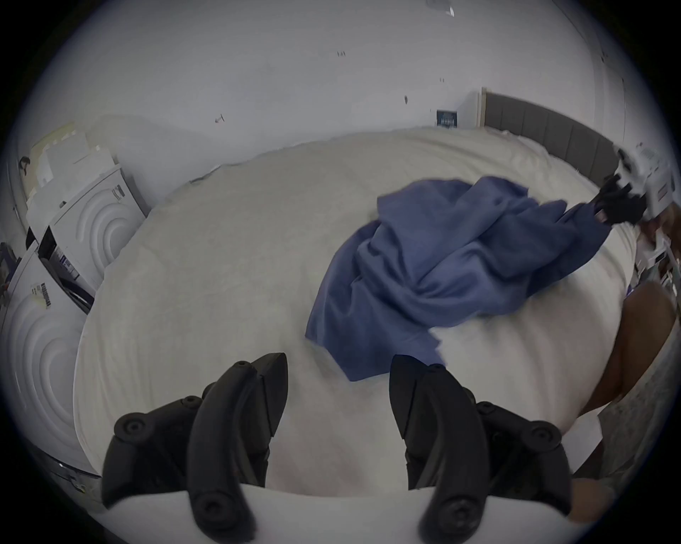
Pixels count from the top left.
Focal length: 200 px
nearer the camera, the surface at (227, 152) or the surface at (408, 178) = the surface at (408, 178)
depth diff the surface at (254, 250) - the surface at (345, 377) = 130 millimeters
more distant of the surface at (350, 208) / the surface at (267, 140) = the surface at (267, 140)
the surface at (351, 184) depth (from camera) = 386 millimeters
direct distance the surface at (267, 140)–the surface at (345, 377) = 1069 millimeters
